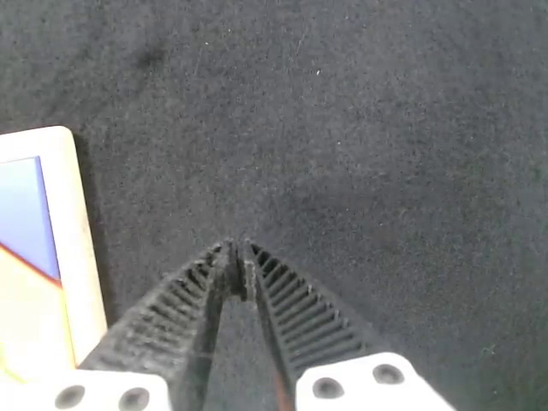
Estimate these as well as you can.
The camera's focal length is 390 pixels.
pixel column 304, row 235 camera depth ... 154 mm
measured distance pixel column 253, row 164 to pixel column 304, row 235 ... 35 mm
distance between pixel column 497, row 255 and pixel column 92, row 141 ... 167 mm
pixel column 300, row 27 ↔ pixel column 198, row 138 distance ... 61 mm
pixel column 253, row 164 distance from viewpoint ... 156 mm
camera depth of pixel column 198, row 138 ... 157 mm
